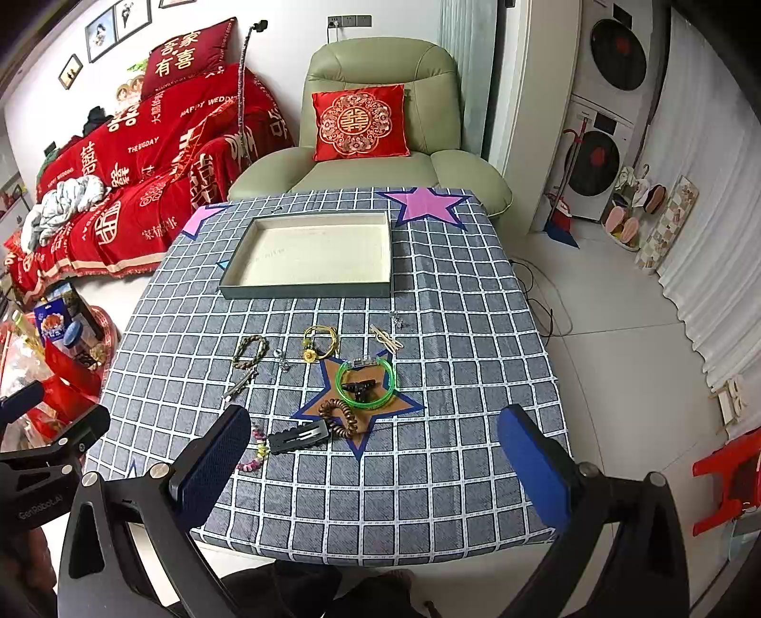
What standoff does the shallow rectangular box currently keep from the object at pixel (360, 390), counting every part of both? around 14.1 cm
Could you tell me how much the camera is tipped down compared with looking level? around 51°
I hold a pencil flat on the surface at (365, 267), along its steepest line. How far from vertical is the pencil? around 89°
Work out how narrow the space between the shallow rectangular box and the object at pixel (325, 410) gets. around 16.8 cm
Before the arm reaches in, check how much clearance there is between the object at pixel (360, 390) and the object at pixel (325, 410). around 1.6 cm
